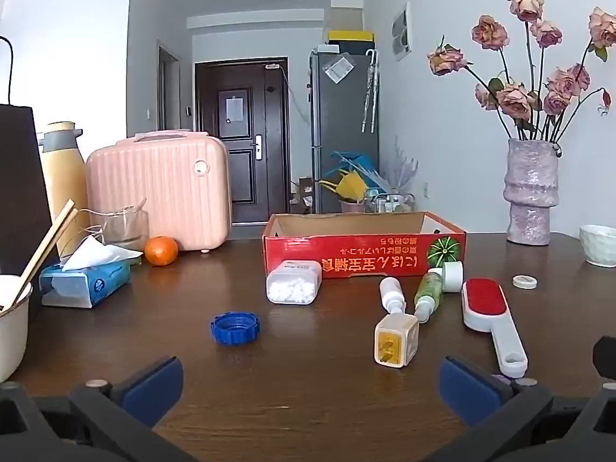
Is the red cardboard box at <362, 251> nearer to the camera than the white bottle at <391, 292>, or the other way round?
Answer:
the white bottle
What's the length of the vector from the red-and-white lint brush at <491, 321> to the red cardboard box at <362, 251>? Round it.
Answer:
about 0.25 m
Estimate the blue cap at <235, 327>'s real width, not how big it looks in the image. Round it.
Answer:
about 0.05 m
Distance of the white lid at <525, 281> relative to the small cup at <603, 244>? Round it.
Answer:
about 0.24 m
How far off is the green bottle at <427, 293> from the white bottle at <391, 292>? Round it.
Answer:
about 0.05 m
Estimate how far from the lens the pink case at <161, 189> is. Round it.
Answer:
about 0.75 m
